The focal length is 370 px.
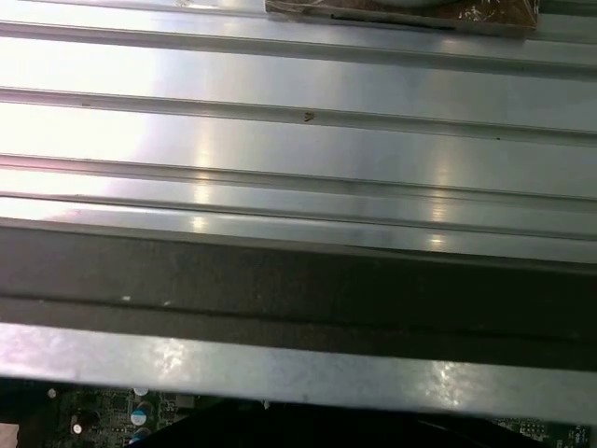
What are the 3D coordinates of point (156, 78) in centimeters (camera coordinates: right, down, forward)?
(-8.3, -8.9, 21.8)

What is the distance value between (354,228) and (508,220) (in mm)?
95

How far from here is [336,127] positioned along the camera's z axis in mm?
224

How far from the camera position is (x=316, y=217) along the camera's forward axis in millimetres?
226

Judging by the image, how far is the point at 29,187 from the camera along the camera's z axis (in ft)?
0.727

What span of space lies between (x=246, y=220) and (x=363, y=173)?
0.076 m

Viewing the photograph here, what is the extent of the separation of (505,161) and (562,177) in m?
0.038

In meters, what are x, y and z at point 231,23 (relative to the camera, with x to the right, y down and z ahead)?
(-0.038, -0.121, 0.218)

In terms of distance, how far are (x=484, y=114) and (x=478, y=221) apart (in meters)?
0.065

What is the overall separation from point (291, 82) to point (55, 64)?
0.461ft

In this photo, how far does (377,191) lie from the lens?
22.6cm

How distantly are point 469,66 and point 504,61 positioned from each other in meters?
0.021

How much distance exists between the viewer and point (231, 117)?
0.734 feet

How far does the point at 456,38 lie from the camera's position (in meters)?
0.220

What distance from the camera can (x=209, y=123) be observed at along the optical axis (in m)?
0.223

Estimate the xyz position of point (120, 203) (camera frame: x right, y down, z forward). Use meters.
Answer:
(-0.106, -0.015, 0.223)

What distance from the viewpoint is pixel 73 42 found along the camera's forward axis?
217mm

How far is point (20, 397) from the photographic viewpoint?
18.2 centimetres
